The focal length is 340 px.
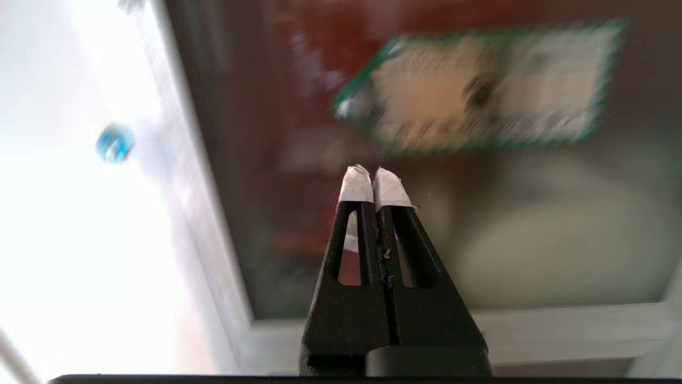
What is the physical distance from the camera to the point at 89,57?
532 millimetres

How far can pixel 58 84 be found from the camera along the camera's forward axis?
552mm

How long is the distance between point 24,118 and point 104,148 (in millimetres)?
133

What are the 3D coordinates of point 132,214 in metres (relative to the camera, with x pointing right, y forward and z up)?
(-0.416, 0.663, -0.044)

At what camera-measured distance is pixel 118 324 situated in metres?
0.805

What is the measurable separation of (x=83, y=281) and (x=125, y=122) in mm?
409

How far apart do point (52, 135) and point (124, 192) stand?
146 mm

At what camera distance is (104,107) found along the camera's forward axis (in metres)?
0.568

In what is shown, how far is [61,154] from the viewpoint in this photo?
0.608 metres

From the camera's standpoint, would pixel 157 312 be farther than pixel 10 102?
Yes

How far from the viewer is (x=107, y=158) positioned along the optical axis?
1.999ft

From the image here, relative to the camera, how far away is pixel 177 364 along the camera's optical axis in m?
0.866

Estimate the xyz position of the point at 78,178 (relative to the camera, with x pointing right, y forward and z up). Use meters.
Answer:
(-0.497, 0.630, 0.024)

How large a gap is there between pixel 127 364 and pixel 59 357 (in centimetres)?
18.1

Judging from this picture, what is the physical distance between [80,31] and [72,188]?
0.290 meters

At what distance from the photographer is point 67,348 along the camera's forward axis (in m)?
0.849

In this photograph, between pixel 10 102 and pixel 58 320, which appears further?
pixel 58 320

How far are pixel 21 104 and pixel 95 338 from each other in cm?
57.5

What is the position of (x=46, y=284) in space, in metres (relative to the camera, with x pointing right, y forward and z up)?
(-0.664, 0.749, -0.205)

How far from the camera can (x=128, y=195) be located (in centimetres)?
64.4
